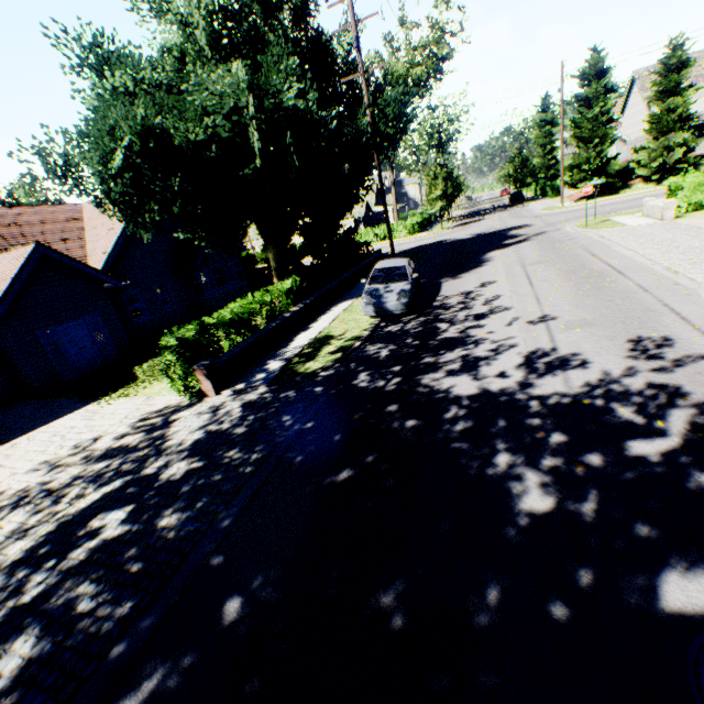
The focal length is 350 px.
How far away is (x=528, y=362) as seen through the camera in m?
7.65

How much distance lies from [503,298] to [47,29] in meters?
18.7

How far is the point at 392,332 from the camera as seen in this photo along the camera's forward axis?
1145 centimetres

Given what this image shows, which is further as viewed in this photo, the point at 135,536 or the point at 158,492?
the point at 158,492

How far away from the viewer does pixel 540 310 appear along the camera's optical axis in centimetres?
1033

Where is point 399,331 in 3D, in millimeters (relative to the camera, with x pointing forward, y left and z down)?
(11375, -1546, -658)

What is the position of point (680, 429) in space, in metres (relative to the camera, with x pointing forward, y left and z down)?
(4.97, -4.64, 1.10)

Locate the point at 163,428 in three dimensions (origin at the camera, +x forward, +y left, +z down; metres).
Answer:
(8.59, 4.60, 1.86)

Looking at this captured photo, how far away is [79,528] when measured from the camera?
18.9 feet

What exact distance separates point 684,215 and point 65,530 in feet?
90.2

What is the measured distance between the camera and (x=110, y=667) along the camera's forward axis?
3.64 meters

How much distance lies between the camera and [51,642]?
3.99 metres

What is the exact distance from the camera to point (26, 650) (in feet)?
13.0

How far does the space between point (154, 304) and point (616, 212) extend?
96.9ft

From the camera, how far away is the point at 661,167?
3209cm

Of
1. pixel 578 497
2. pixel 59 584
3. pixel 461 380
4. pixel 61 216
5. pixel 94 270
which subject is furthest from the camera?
pixel 61 216

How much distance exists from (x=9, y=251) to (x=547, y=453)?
1919 centimetres

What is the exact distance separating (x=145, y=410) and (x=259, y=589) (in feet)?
24.6

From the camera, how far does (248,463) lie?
6.41 metres

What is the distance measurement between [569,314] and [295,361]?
7831mm

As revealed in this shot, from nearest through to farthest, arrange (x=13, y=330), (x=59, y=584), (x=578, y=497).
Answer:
(x=578, y=497) < (x=59, y=584) < (x=13, y=330)

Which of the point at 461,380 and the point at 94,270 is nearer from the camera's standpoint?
the point at 461,380

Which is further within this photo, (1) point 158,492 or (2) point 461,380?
(2) point 461,380
